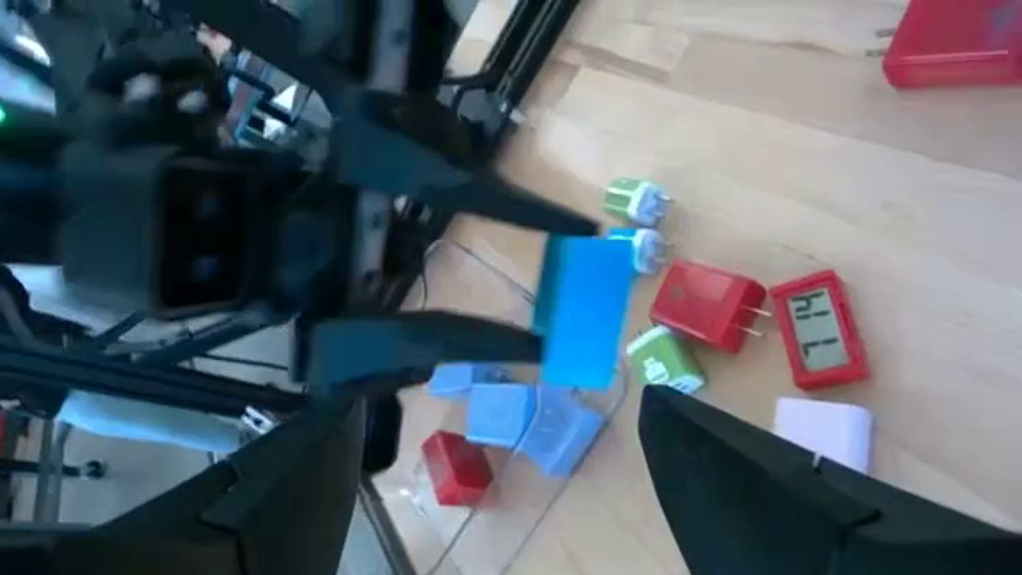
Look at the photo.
The breadth of the red block at (459, 468) is about 1.9 in.
Depth comparison of the small red-framed digital clock at (823, 343) and the red block at (459, 468): the farther is the red block.
In the real world, the longest dimension of the small red-framed digital clock at (823, 343) is about 2.5 in.
Straight-line distance, the red block at (459, 468) to the small red-framed digital clock at (823, 343): 10.8 in.
